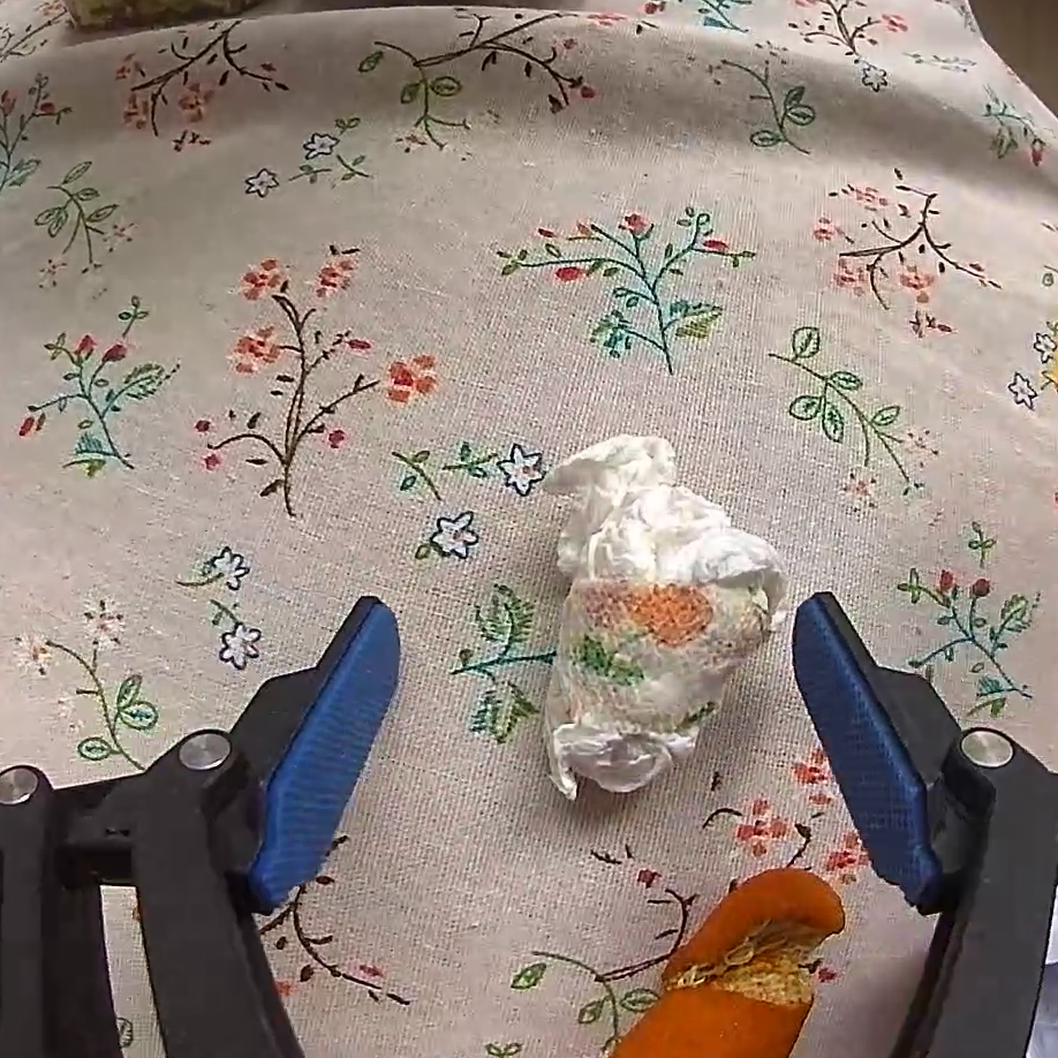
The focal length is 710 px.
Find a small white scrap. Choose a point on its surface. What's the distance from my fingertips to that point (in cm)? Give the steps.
Where the fingertips would meet: at (595, 617), depth ≈ 13.1 cm
Small white scrap: at (671, 596), depth ≈ 10.4 cm
Ahead = object depth − fingertip depth = 10.4 − 13.1 = -2.7 cm
Right of the fingertips ≈ 1.1 cm
Down from the fingertips ≈ -1.0 cm
Distance = √(ahead² + right² + down²) = √((-2.7)² + 1.1² + (-1.0)²) = 3.1 cm
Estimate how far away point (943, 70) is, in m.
0.190
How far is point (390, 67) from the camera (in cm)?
16.2
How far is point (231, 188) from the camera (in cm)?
15.3
